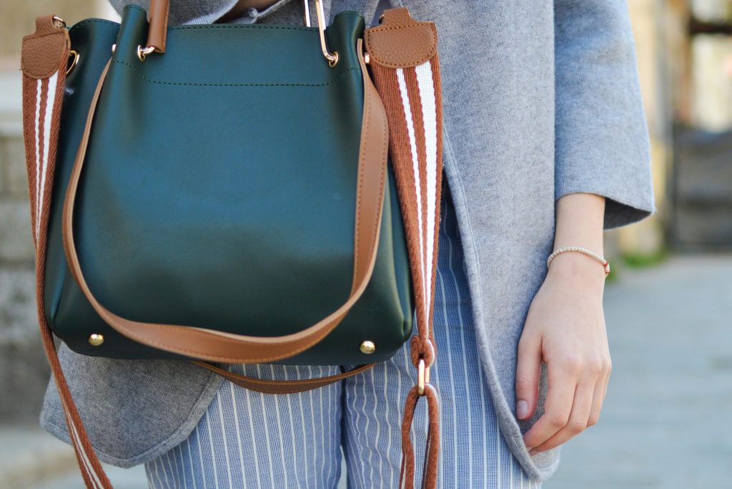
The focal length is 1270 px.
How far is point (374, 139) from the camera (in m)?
1.065
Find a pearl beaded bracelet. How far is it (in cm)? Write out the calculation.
Position in the image: (582, 251)
Edges: (550, 254), (609, 263)
Apparent size = √((609 - 550)² + (263 - 254)²) = 60 px
Real size ≈ 5.6 cm
Distance from the camera = focal length · real size / apparent size = 1270 · 5.6 / 60 = 118.5 cm
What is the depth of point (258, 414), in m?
1.177
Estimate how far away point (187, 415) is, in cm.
117.1
